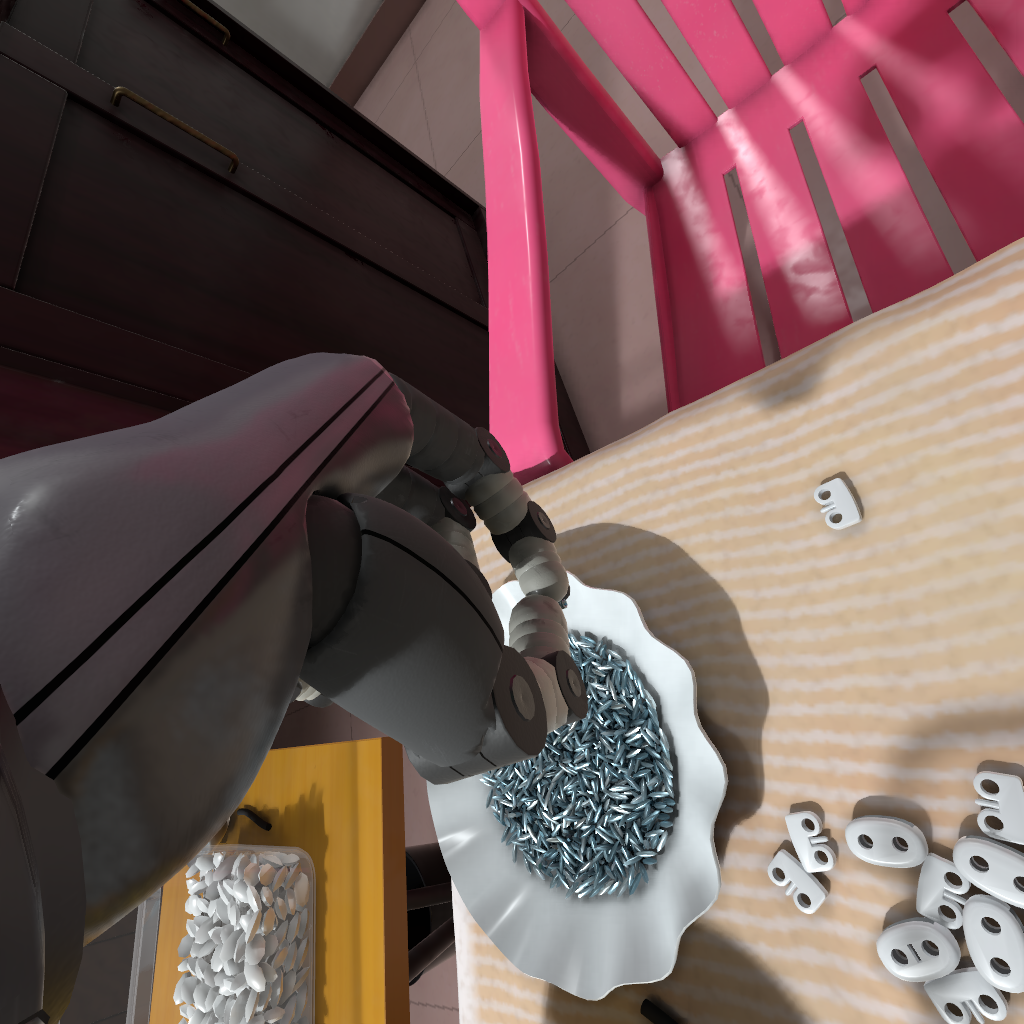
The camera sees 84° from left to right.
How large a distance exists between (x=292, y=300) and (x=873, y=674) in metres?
0.666

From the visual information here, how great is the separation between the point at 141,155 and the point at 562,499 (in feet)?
2.092

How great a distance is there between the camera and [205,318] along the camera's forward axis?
0.546m

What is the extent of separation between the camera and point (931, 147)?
1.461 ft

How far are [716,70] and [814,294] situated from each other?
0.257 metres

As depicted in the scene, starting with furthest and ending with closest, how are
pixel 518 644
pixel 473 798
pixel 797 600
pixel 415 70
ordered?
pixel 415 70
pixel 473 798
pixel 797 600
pixel 518 644

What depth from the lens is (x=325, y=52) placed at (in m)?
1.954

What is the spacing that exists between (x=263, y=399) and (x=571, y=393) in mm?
992

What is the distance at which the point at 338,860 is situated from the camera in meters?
0.399

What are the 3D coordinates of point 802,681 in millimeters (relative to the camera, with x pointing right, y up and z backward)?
(108, -63, -209)

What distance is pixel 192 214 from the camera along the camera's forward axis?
24.03 inches

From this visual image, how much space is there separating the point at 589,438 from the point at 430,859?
0.737 m

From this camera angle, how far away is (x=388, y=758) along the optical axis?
39.0cm

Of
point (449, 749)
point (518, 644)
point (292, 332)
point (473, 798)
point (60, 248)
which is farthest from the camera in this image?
point (292, 332)

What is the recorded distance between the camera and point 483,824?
0.939 feet

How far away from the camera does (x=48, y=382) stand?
405 millimetres

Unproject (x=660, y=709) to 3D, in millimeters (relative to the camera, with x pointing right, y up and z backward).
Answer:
(62, -83, -237)

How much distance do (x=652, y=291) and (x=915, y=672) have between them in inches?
34.91

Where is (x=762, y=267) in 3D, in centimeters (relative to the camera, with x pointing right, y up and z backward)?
(23.4, 22.8, -52.5)

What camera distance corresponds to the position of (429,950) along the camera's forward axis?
51.7cm

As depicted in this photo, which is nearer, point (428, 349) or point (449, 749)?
point (449, 749)

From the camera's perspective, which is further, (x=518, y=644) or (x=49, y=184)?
(x=49, y=184)

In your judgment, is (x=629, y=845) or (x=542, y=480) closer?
(x=629, y=845)
